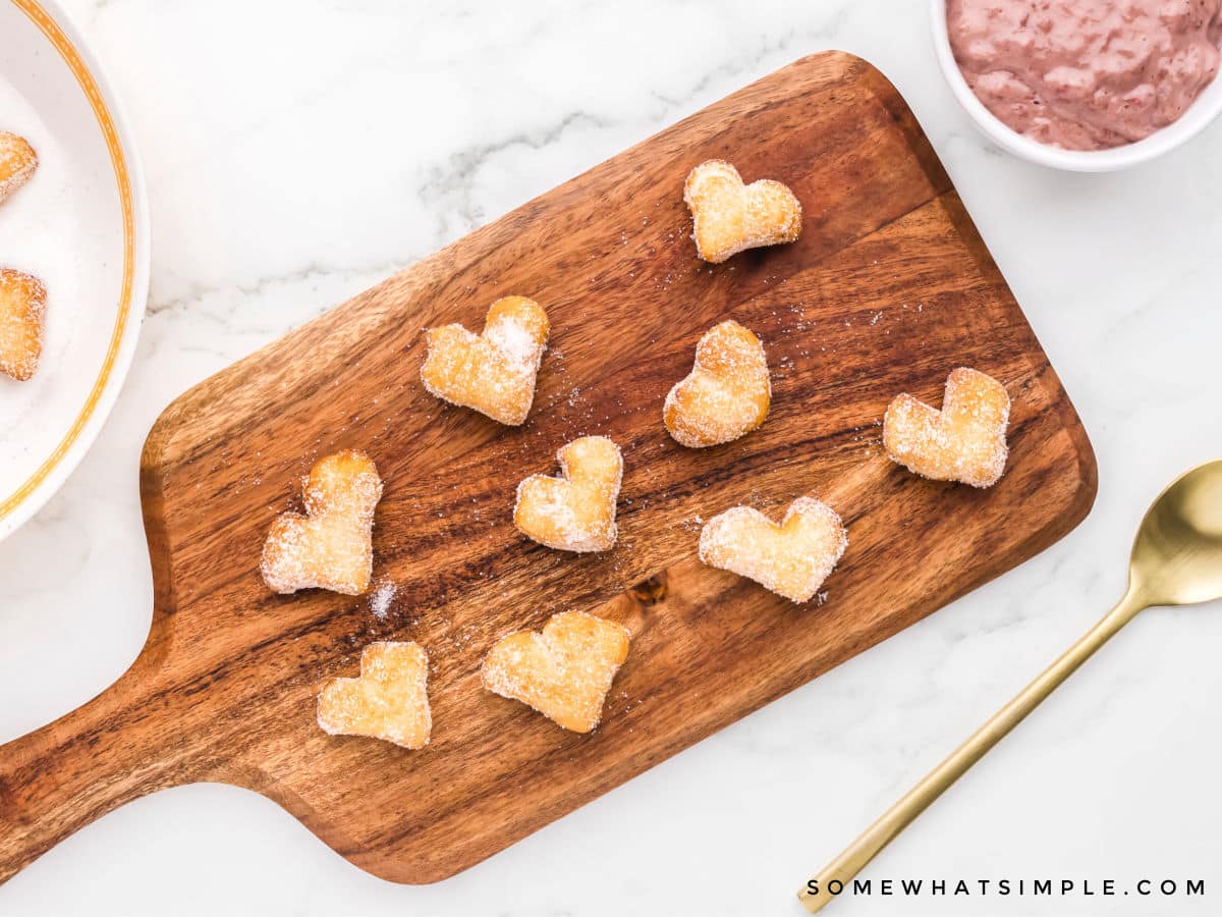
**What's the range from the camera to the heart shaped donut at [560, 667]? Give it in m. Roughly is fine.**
0.50 meters from the camera.

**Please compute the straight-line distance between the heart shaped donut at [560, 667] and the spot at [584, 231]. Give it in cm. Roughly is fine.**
It comes to 14 centimeters.

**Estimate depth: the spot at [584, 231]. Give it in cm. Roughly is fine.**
That's 52 centimeters.

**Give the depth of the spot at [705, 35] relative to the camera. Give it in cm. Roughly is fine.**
Close to 53 centimeters.

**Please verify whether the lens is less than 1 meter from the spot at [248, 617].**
yes

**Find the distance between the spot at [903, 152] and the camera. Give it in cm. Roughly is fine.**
It's 51 centimeters away.

